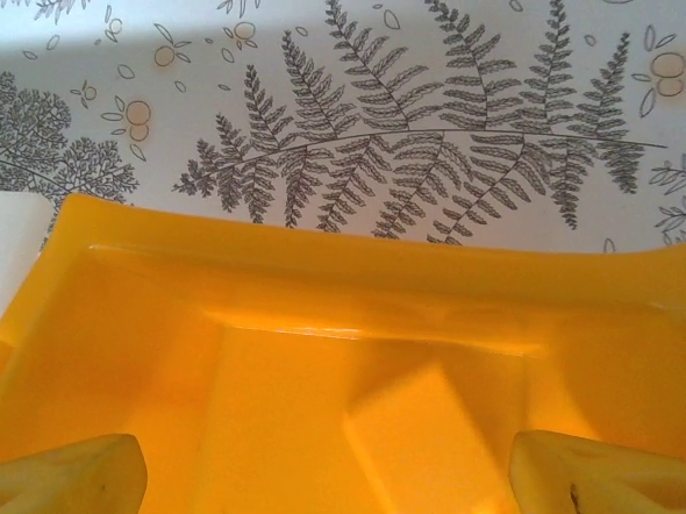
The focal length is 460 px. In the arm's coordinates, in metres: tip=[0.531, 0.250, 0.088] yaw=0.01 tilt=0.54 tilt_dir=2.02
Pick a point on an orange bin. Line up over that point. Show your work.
Orange bin: pixel (326, 394)
Spot straight below the gripper: (350, 413)
Offset right in the image ≈ -0.010 m
Offset up in the image ≈ 0.002 m
Image right, in the arm's axes = (cos(yaw), sin(yaw)) = (cos(0.01), sin(0.01)) = (1.000, 0.010)
Image up, in the arm's axes = (-sin(yaw), cos(yaw)) = (-0.010, 1.000)
Move = offset right · image right + offset up · image up = -0.010 · (1.000, 0.010) + 0.002 · (-0.010, 1.000) = (-0.010, 0.002) m
Goal = tip + move = (0.531, 0.250) + (-0.010, 0.002) = (0.521, 0.252) m
Length of the move = √((-0.010)² + 0.002²) = 0.010 m
Lined up already (within 0.02 m)? 0.010 < 0.02, so yes
